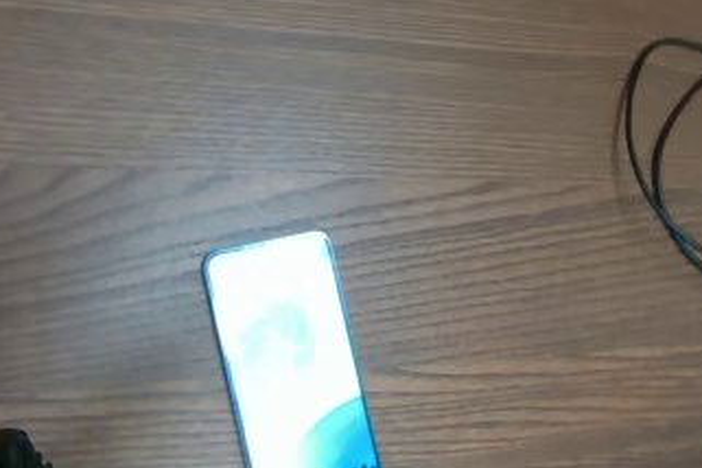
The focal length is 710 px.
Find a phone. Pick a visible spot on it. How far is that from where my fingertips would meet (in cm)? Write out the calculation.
Where the fingertips would meet: pixel (380, 467), depth ~ 9.5 cm
Phone: pixel (270, 278), depth ~ 41.3 cm
Ahead = object depth - fingertip depth = 41.3 - 9.5 = 31.8 cm
Right of the fingertips ~ -6.7 cm
Down from the fingertips ~ 0.3 cm
Total distance = sqrt(ahead**2 + right**2 + down**2) = sqrt(31.8**2 + (-6.7)**2 + 0.3**2) = 32.5 cm
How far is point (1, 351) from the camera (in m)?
0.365
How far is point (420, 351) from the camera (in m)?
0.451
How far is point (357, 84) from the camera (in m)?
0.463
